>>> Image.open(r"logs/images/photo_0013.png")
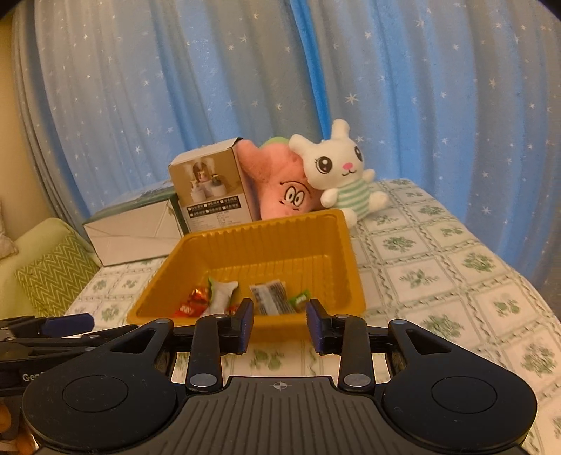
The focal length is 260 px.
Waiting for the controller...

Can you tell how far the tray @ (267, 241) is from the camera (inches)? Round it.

16 in.

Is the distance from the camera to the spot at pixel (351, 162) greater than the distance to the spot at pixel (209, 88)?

No.

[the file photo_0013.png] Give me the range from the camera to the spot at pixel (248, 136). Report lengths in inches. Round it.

28 in.

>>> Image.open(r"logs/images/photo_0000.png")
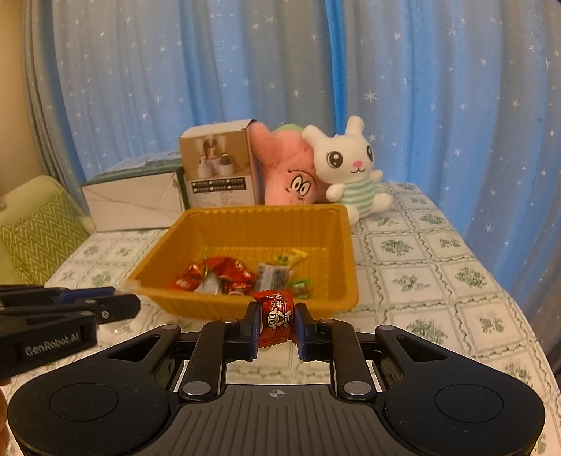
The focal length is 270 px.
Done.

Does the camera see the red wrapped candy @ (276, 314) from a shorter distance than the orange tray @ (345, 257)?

Yes.

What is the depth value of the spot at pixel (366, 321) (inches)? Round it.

12 in.

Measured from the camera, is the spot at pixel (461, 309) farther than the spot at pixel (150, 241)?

No.

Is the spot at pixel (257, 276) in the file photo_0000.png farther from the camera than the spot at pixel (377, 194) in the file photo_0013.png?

No.

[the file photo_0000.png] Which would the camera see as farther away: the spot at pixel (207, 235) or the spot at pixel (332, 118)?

The spot at pixel (332, 118).

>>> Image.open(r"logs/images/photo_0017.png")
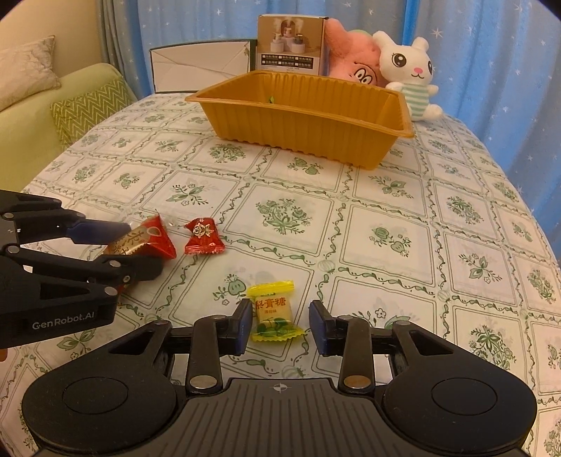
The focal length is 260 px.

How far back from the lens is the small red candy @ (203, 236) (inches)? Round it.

8 in.

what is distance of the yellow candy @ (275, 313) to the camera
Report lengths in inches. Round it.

6 in.

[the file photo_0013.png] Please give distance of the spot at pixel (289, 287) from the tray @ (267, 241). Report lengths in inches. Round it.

3 in.

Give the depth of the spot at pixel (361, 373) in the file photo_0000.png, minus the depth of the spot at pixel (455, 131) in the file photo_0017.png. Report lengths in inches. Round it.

-15 in.

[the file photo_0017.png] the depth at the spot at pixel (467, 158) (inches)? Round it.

14 in.

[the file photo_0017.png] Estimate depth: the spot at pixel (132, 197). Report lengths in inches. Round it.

10 in.

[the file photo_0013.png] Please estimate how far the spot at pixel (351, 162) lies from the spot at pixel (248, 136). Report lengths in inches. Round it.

16 in.

